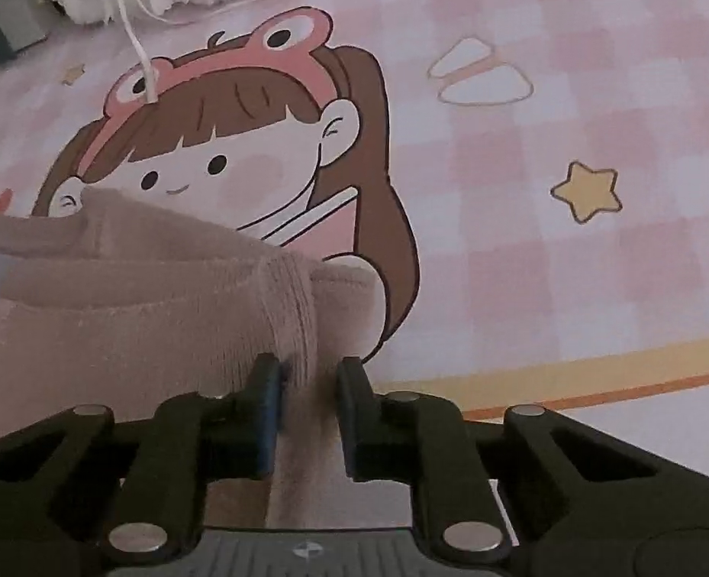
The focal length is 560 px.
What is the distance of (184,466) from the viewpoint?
0.237 feet

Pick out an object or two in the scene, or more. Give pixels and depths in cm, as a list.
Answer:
- checked tablecloth (628, 201): 18.0 cm
- garment (140, 306): 18.4 cm
- pink-and-white checked cartoon-print cloth (628, 48): 21.1 cm

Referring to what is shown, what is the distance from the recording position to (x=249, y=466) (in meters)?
0.089

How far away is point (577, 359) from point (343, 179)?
0.367ft

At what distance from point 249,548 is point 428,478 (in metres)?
0.026

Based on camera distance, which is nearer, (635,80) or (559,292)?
(559,292)

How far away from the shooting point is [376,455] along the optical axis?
0.310 ft

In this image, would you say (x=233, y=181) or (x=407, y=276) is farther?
(x=233, y=181)

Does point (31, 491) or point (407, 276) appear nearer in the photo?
point (31, 491)

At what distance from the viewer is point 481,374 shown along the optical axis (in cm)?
16.9

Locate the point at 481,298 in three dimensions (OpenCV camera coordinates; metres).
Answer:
(0.041, 0.004, 0.180)

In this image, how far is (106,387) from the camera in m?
0.174

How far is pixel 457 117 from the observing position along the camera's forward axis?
218 mm

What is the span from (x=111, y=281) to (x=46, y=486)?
0.140 m

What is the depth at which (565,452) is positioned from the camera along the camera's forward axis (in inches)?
3.23

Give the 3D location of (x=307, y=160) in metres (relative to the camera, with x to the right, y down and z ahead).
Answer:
(-0.019, -0.052, 0.229)

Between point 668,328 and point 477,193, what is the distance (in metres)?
0.082

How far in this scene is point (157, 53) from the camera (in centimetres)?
30.9
